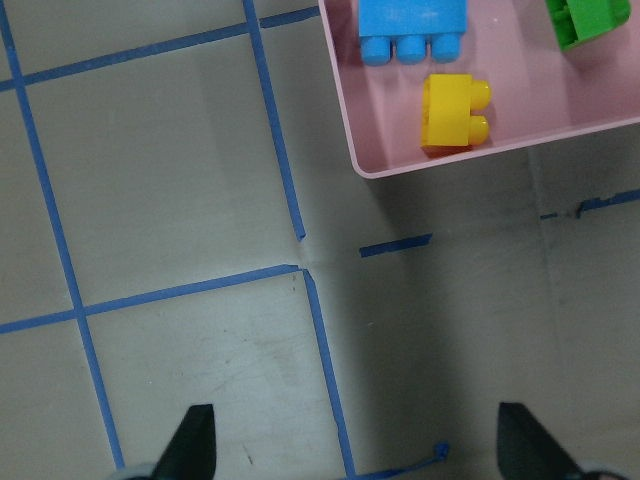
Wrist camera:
From where this photo was taken, how far away is the spot at pixel [529, 277] in millimetres?
Answer: 465 mm
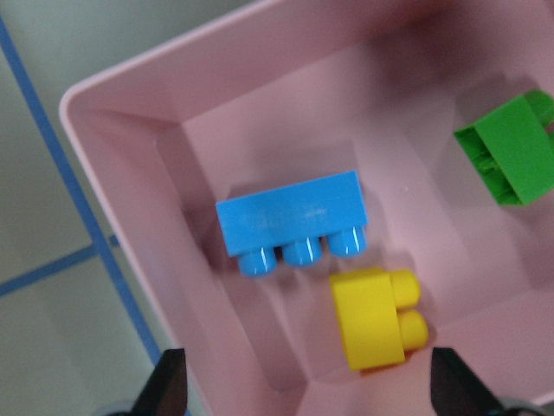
From where this photo was taken, how far away is the spot at pixel [244, 74] in millimetres?
Answer: 263 mm
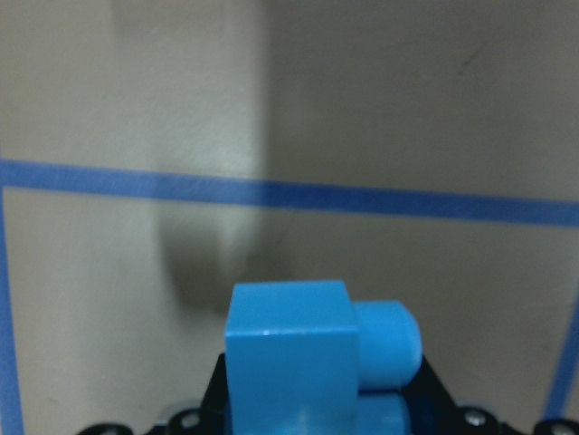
From where this photo was taken, how far away is the spot at pixel [264, 68] in millimetres?
Answer: 148 mm
